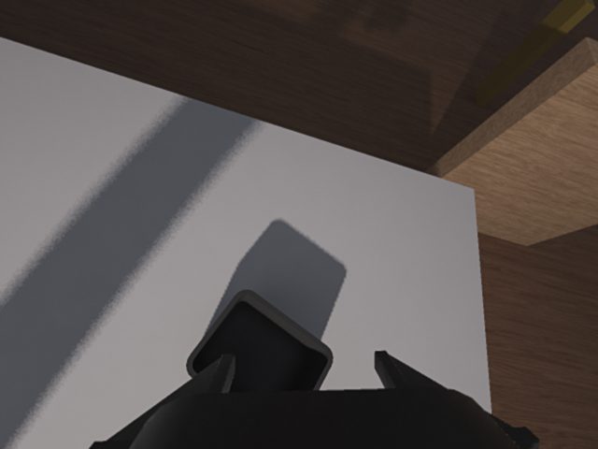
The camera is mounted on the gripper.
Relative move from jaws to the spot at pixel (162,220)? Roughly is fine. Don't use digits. Left: seventeen centimetres; up: five centimetres; forward: twenty-four centimetres
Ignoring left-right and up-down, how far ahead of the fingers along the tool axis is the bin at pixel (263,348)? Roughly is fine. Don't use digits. Twenty centimetres
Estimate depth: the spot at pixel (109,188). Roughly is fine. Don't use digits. Thirty-eight centimetres
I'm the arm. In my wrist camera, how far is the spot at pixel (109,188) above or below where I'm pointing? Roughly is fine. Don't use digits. Up: ten centimetres
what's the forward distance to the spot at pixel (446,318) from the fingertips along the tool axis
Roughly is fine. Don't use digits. Twenty-seven centimetres
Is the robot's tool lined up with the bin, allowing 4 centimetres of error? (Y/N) N
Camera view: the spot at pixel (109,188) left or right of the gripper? Left
